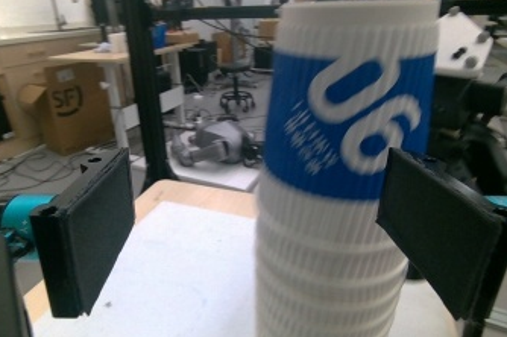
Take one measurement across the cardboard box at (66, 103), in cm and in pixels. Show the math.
Real span ≈ 65.4 cm
Endpoints: (54, 66), (81, 149)
Apparent span = √((81 - 54)² + (149 - 66)²) = 87 px
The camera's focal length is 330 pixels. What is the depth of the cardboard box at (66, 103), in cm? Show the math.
Distance = focal length × real span / apparent span = 330 × 65.4 / 87 = 248.1 cm
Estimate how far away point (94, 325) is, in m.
0.44
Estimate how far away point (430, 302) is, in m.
0.45
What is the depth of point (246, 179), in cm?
201.9
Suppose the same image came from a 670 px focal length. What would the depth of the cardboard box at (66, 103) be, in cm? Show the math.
Distance = focal length × real span / apparent span = 670 × 65.4 / 87 = 503.7 cm
